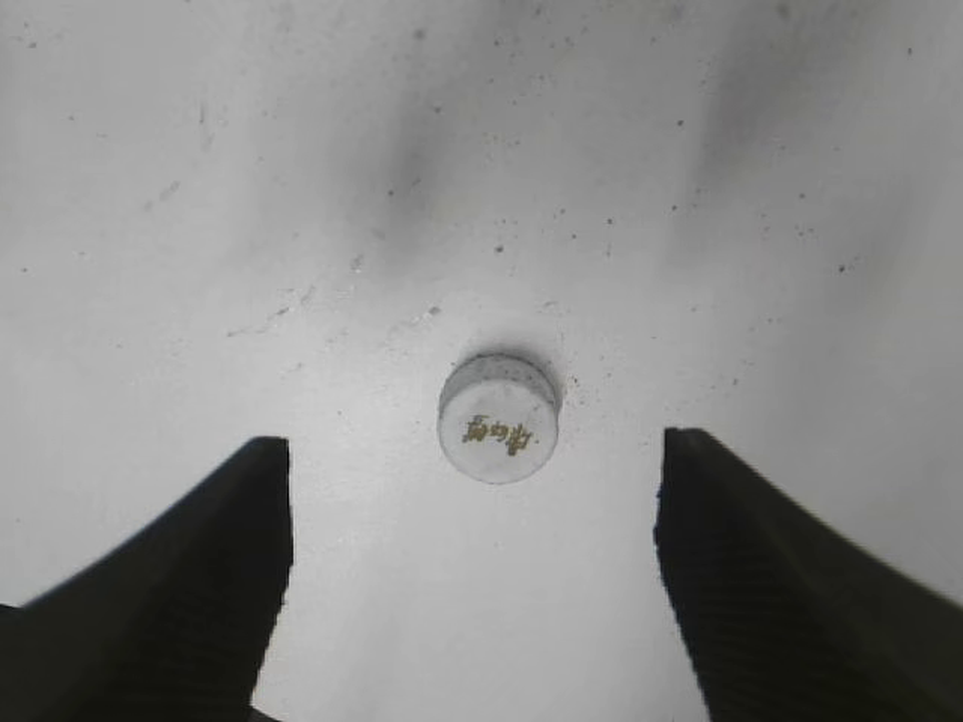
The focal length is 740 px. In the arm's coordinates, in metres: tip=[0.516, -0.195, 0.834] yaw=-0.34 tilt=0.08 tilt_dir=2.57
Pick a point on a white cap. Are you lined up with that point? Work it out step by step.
White cap: at (500, 405)
Going straight down, the gripper lands at: (490, 361)
Error right in the picture ≈ 0.003 m
Error up in the picture ≈ -0.008 m
Picture right, in the arm's axes = (cos(yaw), sin(yaw)) = (cos(-0.34), sin(-0.34)) = (0.943, -0.333)
Picture up, in the arm's axes = (-sin(yaw), cos(yaw)) = (0.333, 0.943)
Move = error right × picture right + error up × picture up = 0.003 × (0.943, -0.333) + (-0.008) × (0.333, 0.943) = (0.000, -0.009) m
Goal = tip + move = (0.516, -0.195) + (0.000, -0.009) = (0.516, -0.204) m
Distance to move = √(0.000² + (-0.009)²) = 0.009 m
Lined up (within 0.02 m)? 0.009 < 0.02, so yes
